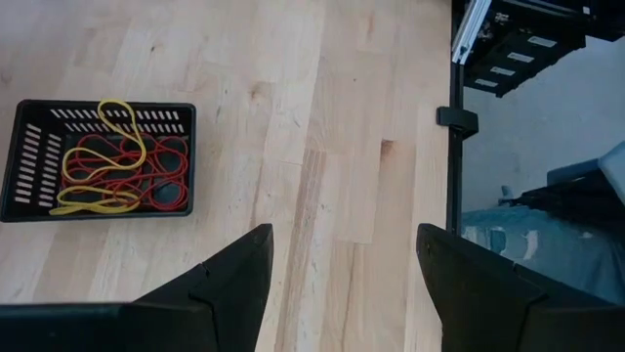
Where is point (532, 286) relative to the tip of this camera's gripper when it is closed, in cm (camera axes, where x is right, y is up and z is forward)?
(3.4, -0.3, -4.6)

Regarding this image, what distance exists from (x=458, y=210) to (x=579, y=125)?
1.680 meters

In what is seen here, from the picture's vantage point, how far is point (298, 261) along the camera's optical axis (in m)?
0.345

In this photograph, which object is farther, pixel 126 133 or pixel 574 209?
pixel 574 209

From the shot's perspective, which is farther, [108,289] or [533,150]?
[533,150]

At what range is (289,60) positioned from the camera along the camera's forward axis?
0.402 m

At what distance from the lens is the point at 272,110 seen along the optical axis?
382 mm

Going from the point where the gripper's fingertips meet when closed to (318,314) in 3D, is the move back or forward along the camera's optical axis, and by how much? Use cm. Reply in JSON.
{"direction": "forward", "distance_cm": 22.5}

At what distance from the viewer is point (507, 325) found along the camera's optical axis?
6.3 centimetres

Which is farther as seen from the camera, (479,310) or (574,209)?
(574,209)

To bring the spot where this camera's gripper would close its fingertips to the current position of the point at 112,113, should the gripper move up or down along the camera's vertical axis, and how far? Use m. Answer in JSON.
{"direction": "up", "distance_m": 0.083}

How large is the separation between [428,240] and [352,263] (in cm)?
26.7

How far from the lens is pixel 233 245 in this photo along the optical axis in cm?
8.7

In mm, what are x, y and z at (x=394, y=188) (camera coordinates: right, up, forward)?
(96, -11, 384)

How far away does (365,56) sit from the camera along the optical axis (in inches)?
16.67

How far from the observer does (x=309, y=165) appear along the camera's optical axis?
0.373 m

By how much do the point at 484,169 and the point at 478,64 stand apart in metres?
0.950

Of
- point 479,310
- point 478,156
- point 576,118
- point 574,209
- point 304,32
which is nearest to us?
point 479,310

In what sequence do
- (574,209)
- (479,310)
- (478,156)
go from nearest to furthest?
(479,310) → (574,209) → (478,156)

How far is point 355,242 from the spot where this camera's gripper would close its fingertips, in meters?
0.259

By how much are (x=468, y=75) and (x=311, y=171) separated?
17.60 inches

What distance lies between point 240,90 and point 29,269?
0.914 ft

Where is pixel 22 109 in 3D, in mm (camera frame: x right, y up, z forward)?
(-263, 63, 282)

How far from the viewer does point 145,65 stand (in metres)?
0.369

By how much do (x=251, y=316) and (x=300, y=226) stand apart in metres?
0.273

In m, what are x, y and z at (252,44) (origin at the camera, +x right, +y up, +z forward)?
(-0.079, 0.170, 0.399)

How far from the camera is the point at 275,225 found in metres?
0.350
